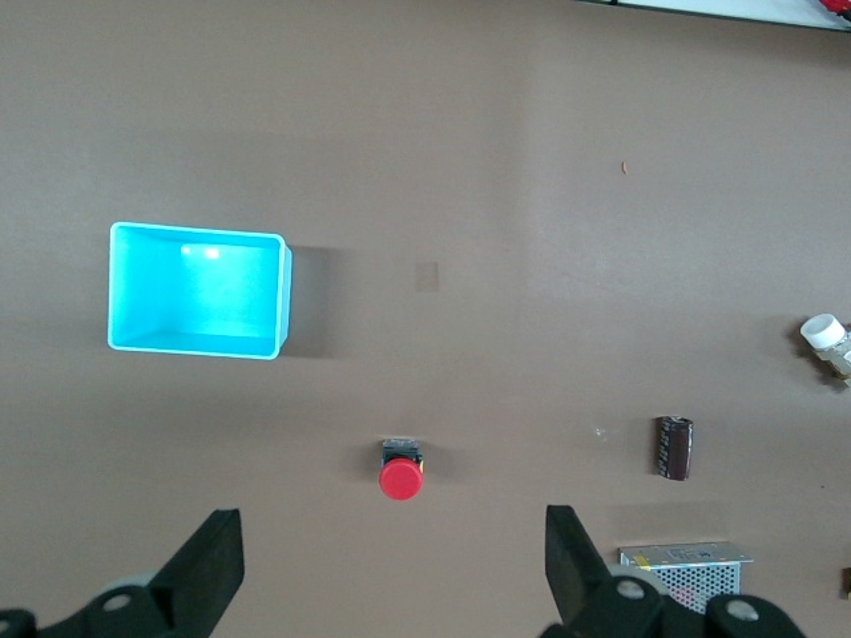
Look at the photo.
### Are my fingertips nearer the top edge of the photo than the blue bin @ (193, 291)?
no

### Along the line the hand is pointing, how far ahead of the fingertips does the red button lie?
288 mm

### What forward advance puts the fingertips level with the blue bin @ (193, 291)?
345 mm

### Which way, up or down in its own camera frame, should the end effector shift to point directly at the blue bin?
up

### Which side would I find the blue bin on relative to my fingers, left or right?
left

